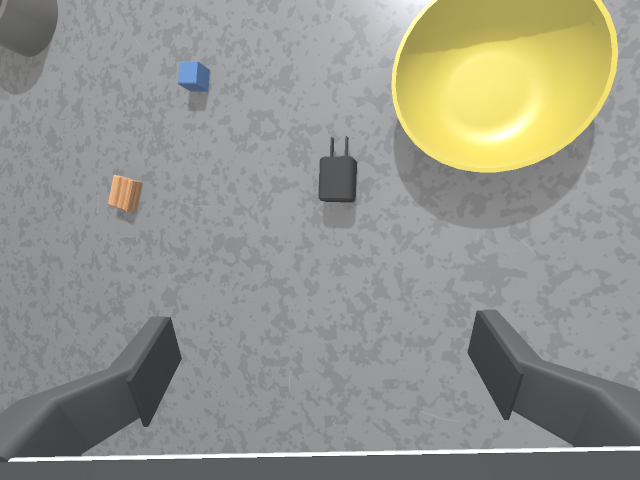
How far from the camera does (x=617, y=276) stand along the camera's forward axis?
9.39 inches

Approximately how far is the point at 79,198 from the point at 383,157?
1.152 feet

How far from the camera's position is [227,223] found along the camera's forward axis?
0.333 meters

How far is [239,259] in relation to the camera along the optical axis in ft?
1.084

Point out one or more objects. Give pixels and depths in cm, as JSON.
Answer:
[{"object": "block", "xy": [193, 76], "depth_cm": 31.5}, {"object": "charger", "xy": [337, 176], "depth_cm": 27.4}, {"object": "bowl", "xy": [502, 78], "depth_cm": 25.2}]

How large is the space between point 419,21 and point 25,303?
1.759ft

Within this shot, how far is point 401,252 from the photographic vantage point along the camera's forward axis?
283mm

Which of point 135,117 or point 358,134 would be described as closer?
point 358,134

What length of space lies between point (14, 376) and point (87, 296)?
0.568 feet

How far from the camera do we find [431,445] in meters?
0.281

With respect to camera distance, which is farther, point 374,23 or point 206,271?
point 206,271

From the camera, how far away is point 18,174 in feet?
1.385

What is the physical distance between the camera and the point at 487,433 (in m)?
0.268

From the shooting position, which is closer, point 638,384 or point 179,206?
point 638,384

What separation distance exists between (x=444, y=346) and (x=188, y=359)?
255 millimetres

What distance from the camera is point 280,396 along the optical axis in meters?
0.322

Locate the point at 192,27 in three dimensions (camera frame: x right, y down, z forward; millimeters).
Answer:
(-128, -213, 338)

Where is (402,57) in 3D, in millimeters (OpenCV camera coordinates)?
(60, -133, 246)
